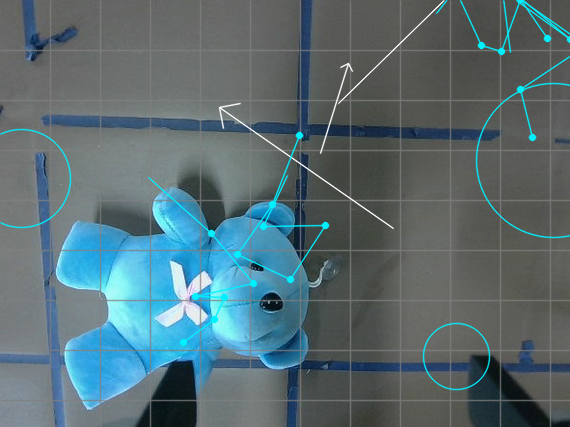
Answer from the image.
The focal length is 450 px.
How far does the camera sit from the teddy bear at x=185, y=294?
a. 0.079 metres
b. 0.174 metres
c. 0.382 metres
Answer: c.
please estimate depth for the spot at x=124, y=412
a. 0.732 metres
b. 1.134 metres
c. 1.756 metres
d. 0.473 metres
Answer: d.
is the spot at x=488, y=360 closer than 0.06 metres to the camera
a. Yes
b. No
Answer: b.
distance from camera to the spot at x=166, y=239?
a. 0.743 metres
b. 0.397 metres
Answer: b.
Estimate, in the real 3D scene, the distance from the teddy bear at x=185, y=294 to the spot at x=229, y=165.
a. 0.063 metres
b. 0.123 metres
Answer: b.
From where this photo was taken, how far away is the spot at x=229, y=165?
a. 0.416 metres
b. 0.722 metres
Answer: a.
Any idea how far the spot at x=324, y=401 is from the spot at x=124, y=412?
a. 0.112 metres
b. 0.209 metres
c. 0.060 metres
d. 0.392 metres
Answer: b.
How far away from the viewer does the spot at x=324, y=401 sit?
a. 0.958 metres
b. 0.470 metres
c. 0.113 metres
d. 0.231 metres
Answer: b.
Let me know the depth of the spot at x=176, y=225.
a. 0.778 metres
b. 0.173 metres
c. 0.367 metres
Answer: c.
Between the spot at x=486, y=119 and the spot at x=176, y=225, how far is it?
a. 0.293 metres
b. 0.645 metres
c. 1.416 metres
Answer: a.
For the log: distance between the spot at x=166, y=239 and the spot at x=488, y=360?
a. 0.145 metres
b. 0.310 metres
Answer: b.
